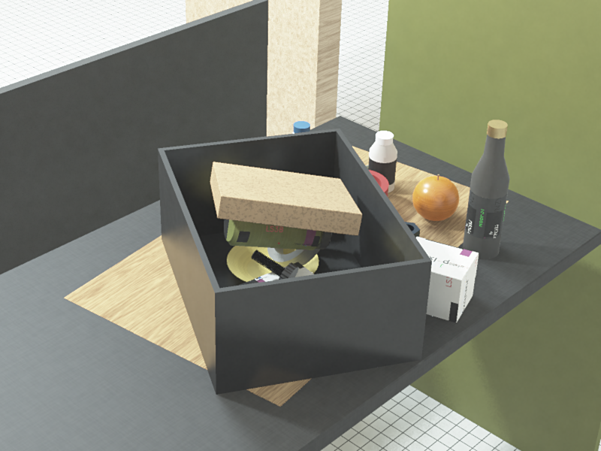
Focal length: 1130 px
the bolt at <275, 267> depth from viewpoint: 162 centimetres
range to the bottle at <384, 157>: 197 centimetres
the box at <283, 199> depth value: 159 centimetres
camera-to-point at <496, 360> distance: 243 centimetres
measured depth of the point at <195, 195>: 183 centimetres
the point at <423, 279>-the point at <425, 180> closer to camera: The point at <423, 279>
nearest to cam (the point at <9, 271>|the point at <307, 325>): The point at <307, 325>
